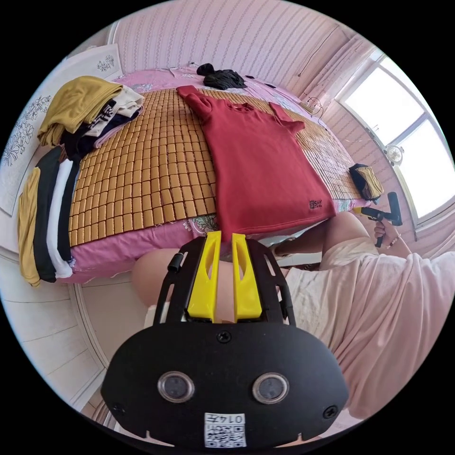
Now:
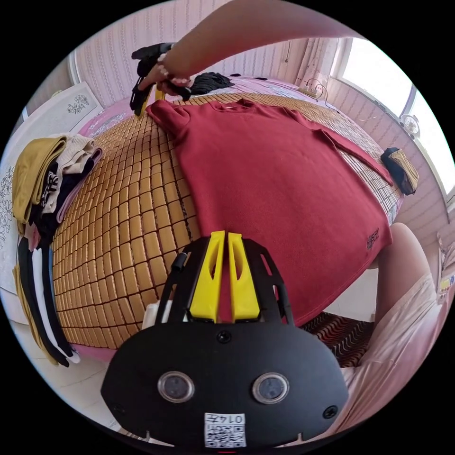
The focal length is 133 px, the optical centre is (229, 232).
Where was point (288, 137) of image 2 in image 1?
[270, 136]
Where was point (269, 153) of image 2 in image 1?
[256, 143]
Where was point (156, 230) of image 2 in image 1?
[190, 163]
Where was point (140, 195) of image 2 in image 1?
[179, 144]
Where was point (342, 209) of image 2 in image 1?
[294, 179]
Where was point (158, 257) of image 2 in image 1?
[191, 174]
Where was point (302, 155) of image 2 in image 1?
[276, 148]
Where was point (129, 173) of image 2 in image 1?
[167, 131]
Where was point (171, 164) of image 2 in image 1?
[199, 134]
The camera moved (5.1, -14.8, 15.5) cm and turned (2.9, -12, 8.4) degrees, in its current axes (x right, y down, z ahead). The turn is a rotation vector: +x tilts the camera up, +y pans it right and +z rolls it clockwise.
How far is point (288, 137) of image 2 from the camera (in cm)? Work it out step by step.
Match in image 1: (270, 136)
Lens distortion: too large to triangulate
Depth by eye: about 27.6 cm
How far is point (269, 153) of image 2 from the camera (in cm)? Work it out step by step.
Match in image 1: (256, 143)
Lens distortion: too large to triangulate
Depth by eye: about 24.0 cm
